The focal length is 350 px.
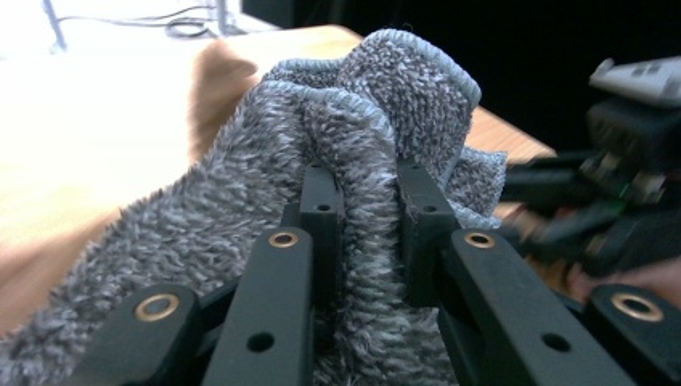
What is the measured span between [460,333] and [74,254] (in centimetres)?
24.9

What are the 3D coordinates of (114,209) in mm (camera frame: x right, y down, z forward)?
(-165, 12, 254)

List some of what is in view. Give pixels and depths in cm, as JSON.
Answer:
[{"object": "cloth", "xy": [378, 97], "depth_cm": 11.2}]

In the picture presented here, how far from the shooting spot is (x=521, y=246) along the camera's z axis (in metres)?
0.172

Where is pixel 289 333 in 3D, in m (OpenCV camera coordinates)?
(-0.008, 0.021, 0.052)

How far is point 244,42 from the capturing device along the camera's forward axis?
0.505m

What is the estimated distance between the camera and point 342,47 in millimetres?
562

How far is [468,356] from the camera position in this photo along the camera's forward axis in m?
0.064

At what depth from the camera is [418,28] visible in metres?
1.360

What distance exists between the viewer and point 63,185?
0.856 feet

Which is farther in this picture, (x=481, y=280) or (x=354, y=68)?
(x=354, y=68)

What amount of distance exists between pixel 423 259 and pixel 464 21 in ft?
4.222

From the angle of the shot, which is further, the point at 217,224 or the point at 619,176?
the point at 619,176

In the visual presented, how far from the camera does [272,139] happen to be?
0.113 meters

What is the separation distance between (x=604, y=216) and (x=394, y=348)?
0.509ft

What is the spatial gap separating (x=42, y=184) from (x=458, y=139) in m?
0.296

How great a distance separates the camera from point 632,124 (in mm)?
179

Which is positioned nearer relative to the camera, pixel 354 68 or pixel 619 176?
pixel 354 68
